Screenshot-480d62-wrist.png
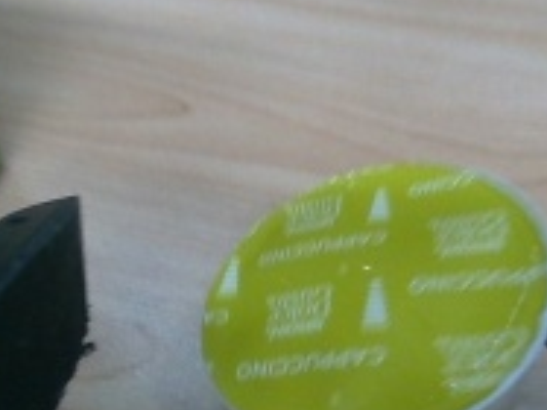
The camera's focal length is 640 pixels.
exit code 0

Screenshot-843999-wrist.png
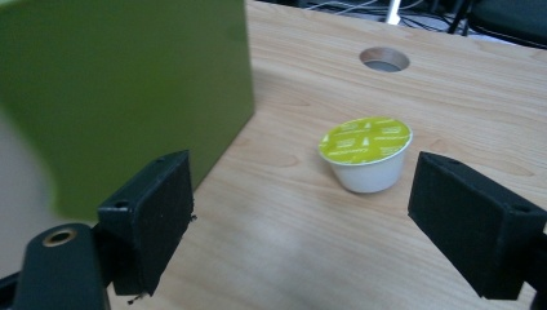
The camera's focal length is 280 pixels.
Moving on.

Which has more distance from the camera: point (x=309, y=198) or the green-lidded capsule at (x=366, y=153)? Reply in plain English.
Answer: The more distant is point (x=309, y=198).
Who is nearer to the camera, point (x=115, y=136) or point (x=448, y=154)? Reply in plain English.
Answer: The nearer one is point (x=115, y=136).
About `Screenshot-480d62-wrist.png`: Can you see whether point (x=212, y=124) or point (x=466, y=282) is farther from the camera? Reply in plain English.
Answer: The more distant is point (x=212, y=124).
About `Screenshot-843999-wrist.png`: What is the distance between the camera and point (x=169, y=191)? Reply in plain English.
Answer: It's 7.8 cm away.
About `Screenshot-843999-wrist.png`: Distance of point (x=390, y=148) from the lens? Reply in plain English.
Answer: Depth: 15.2 cm.
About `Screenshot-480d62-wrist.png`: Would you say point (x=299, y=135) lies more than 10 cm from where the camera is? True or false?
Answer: true
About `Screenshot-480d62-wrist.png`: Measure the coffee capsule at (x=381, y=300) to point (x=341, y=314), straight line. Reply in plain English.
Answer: Around 0.6 cm.
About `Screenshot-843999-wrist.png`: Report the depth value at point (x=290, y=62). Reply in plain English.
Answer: Close to 29.2 cm.
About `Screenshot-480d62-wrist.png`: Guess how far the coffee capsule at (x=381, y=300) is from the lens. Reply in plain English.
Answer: Maybe 9.2 cm.
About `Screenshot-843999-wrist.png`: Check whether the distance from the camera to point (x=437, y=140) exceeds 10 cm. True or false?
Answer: true
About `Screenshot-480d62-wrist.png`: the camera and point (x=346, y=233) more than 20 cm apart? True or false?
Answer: false
